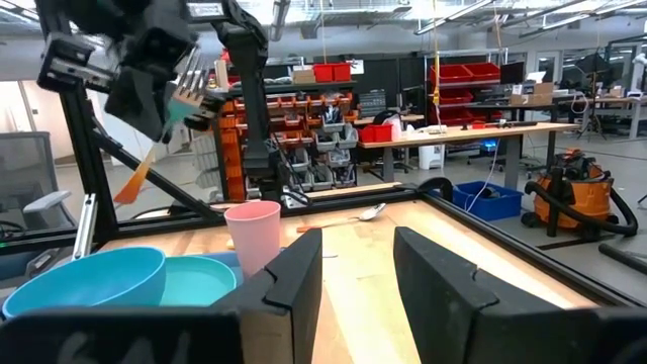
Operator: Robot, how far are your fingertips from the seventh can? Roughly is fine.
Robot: not in the image
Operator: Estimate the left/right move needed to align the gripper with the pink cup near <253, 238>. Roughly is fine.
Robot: 111 mm to the left
